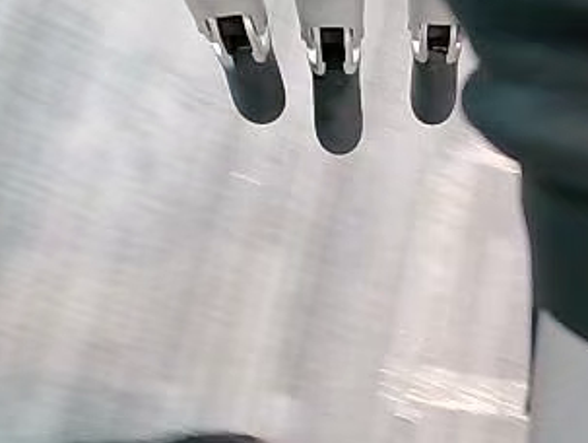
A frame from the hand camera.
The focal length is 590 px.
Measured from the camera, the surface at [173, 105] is 566 mm away.
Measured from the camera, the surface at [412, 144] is 596 mm away.
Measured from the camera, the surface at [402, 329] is 580 mm away.
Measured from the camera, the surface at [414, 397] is 577 mm away.
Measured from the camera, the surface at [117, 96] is 559 mm away.
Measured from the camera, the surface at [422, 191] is 595 mm away.
